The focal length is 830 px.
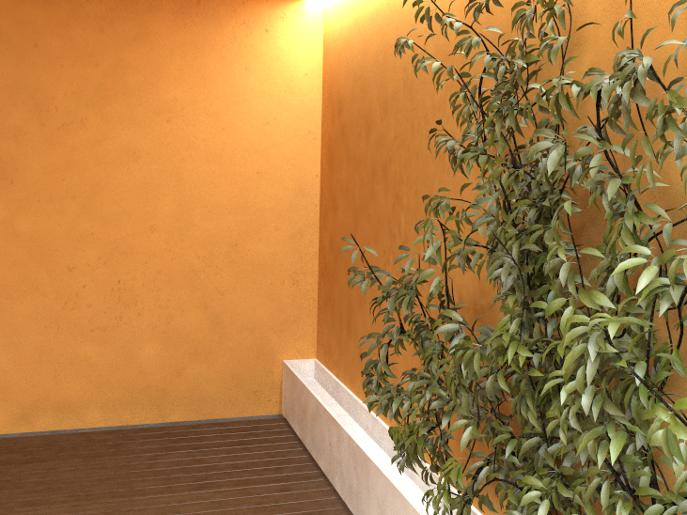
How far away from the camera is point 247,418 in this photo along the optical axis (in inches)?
239

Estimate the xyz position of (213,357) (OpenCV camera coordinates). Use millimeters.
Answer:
(-916, 707, 6002)

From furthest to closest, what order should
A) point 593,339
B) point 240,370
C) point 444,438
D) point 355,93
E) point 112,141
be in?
point 240,370, point 112,141, point 355,93, point 444,438, point 593,339

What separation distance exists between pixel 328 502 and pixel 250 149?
254 cm

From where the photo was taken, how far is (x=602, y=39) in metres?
2.58

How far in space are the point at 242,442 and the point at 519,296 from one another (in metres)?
3.59

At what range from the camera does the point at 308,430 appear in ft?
17.6

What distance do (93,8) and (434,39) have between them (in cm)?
268

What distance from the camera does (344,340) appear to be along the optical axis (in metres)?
5.48

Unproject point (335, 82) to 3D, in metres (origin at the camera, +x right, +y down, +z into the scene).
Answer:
(-0.06, -1.20, 5.66)

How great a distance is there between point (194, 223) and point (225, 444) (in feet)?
4.97

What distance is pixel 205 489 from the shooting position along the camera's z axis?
4.74 meters

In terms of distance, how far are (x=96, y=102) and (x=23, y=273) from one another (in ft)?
4.01

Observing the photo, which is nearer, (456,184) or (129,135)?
(456,184)

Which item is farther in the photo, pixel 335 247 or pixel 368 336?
pixel 335 247

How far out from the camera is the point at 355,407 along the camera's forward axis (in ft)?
17.0

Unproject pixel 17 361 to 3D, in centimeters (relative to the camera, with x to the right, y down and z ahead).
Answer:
(-214, 68, 565)

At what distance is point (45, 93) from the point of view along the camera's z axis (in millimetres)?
5502

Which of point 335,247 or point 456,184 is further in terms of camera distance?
point 335,247

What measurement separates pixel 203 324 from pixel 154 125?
1423mm

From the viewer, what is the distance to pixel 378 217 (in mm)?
4775

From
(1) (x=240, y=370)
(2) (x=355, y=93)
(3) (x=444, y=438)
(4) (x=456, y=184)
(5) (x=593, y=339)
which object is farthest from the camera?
(1) (x=240, y=370)

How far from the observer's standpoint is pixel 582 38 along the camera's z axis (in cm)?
269
